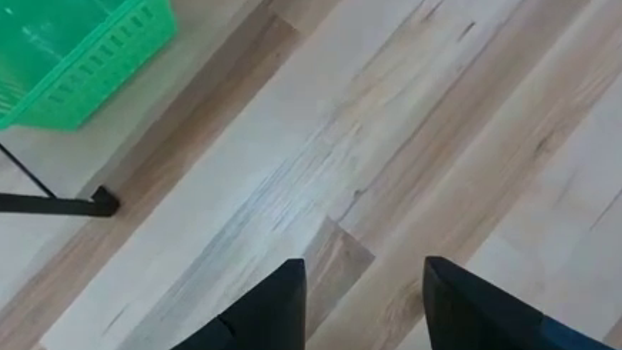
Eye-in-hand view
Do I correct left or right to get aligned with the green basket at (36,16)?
left
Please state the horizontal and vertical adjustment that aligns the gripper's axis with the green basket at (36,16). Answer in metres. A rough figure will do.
The gripper should go 0.20 m left and 0.07 m up.
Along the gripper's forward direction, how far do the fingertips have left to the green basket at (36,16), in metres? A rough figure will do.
0.22 m from the fingertips.
